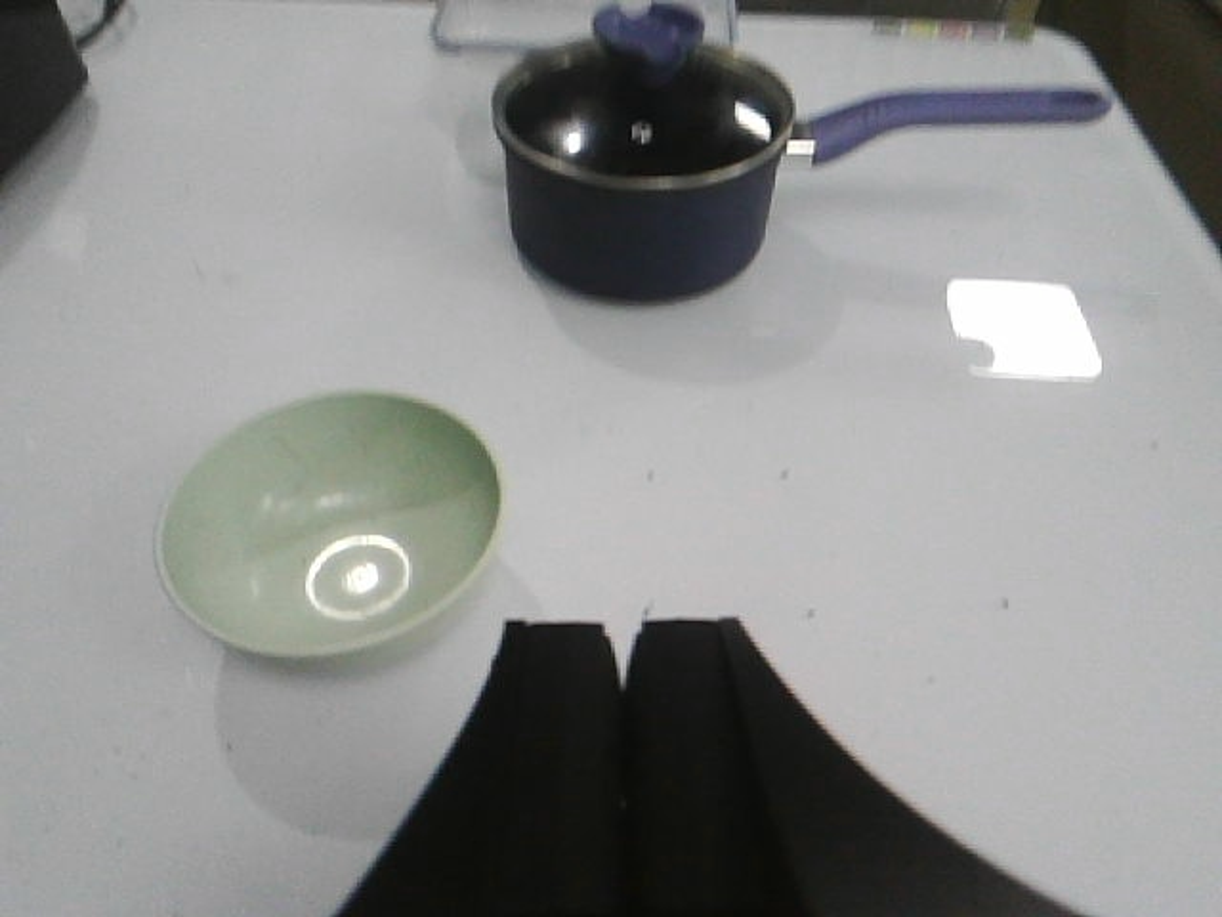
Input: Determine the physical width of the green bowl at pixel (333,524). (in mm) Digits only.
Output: 137
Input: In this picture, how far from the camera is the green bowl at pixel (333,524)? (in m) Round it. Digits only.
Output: 0.45
